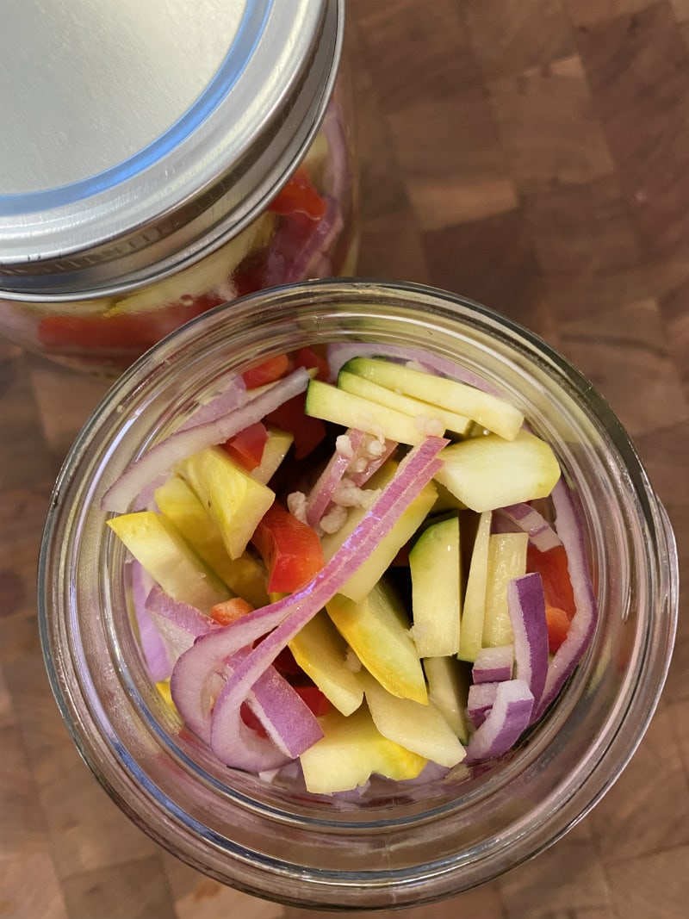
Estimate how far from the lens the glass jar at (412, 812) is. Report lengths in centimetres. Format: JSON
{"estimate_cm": 19.0}
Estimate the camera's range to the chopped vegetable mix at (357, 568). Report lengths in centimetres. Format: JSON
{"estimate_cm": 17.4}
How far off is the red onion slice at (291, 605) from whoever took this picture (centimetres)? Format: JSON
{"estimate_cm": 17.3}
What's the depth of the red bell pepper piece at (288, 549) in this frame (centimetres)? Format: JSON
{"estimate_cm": 17.8}
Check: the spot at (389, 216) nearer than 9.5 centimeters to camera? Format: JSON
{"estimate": false}
